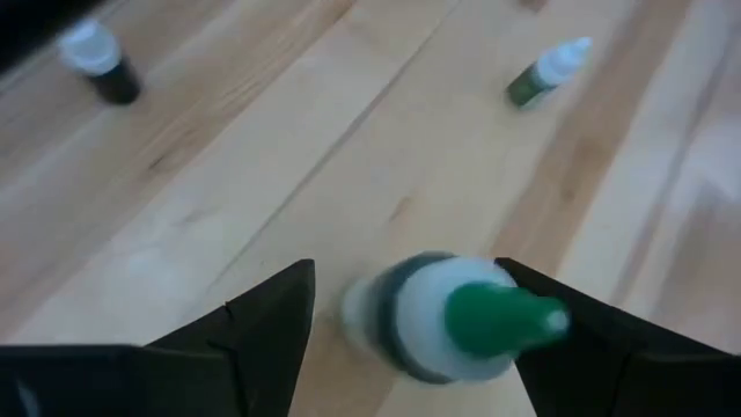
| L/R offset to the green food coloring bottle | 0.8 centimeters to the right |
